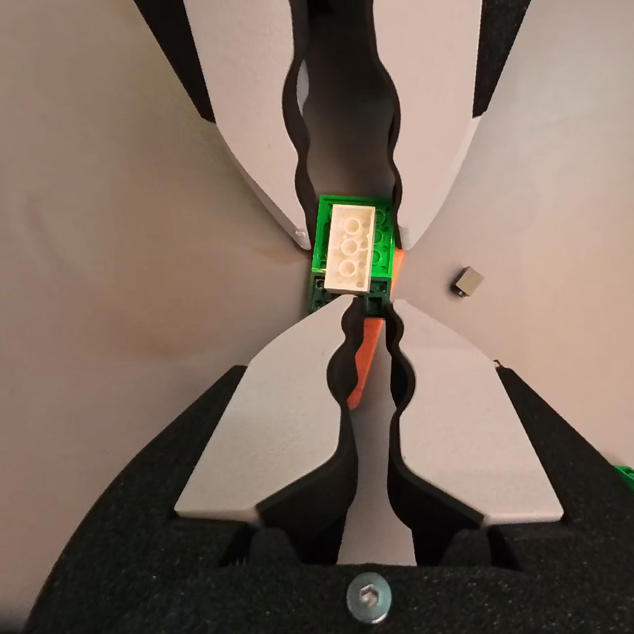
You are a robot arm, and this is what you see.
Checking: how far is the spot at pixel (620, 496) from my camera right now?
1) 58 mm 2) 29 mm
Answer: 1
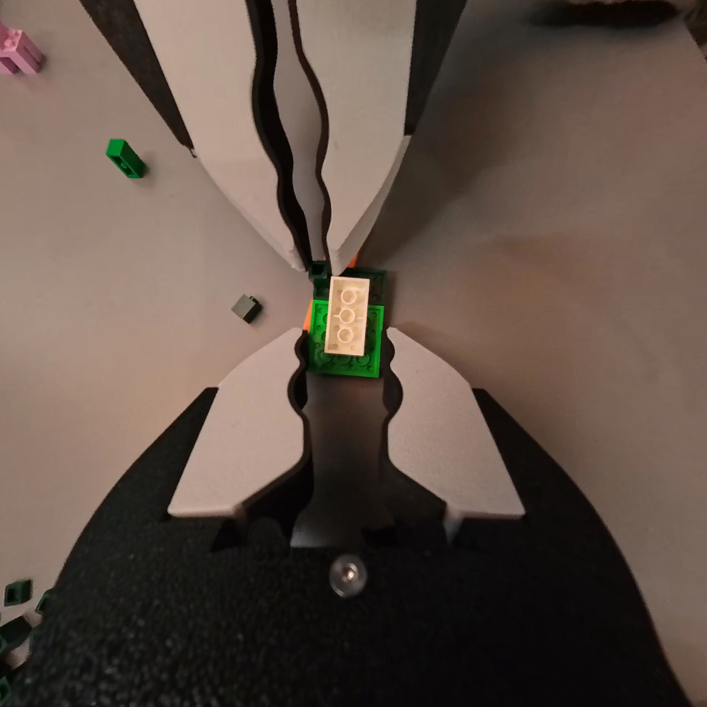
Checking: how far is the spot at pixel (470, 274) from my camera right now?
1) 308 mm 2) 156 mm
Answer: 2
